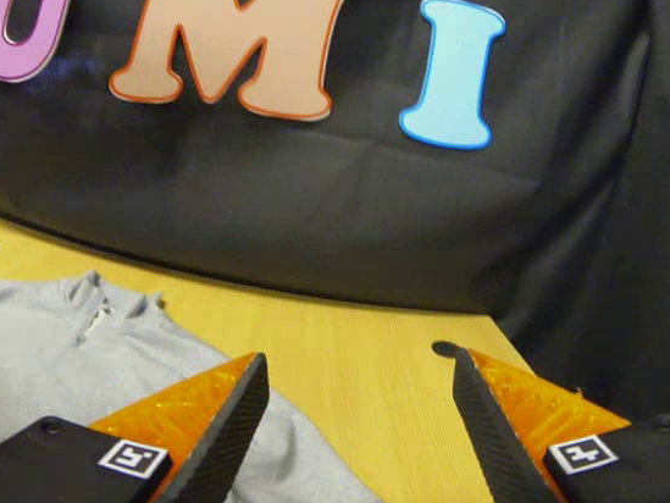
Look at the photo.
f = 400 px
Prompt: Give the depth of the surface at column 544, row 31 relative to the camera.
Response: About 61.9 cm from the camera.

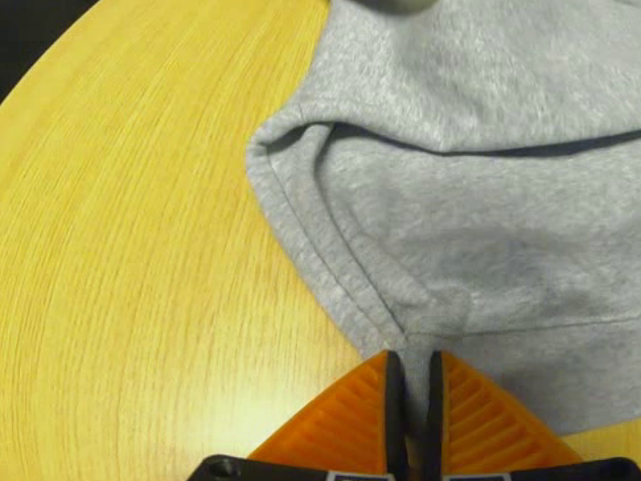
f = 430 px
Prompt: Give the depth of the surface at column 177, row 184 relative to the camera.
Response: About 19.2 cm from the camera.

